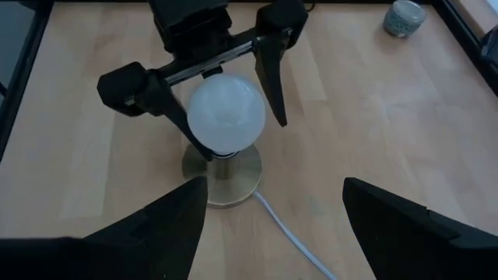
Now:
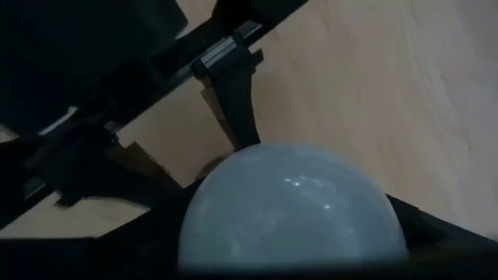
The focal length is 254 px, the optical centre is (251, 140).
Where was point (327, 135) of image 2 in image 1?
[320, 180]
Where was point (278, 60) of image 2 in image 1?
[295, 129]
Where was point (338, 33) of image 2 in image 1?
[335, 121]
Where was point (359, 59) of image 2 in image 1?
[347, 138]
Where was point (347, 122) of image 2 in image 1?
[335, 174]
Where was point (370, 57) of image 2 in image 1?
[354, 139]
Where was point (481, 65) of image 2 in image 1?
[427, 158]
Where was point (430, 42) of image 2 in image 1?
[394, 138]
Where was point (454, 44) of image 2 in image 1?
[409, 142]
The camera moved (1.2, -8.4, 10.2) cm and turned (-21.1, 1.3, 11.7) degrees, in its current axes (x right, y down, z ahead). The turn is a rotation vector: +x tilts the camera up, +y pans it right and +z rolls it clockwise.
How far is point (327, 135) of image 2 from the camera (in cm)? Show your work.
Match in image 1: (320, 180)
Lens distortion: small
Without the rotation = (320, 180) rotated by (21.1, -1.3, -11.7) degrees = (312, 71)
Parallax in y = 71 - 135 = -64 px
Pixels from centre = 71 - 140 = -69 px
Depth = (focal length * move down - pixels from centre * move ahead) / parallax = (254 * (-8.4) - (-69) * 10.2) / (-64) = (-2133.6 - (-703.8)) / (-64) = -1429.8 / (-64) = 22.3 cm
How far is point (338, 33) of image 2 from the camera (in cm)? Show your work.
Match in image 1: (335, 121)
Lens distortion: small
Without the rotation = (335, 121) rotated by (21.1, -1.3, -11.7) degrees = (322, 2)
Parallax in y = 2 - 33 = -31 px
Pixels from centre = 2 - 140 = -138 px
Depth = (focal length * move down - pixels from centre * move ahead) / parallax = (254 * (-8.4) - (-138) * 10.2) / (-31) = (-2133.6 - (-1407.6)) / (-31) = -726 / (-31) = 23.4 cm
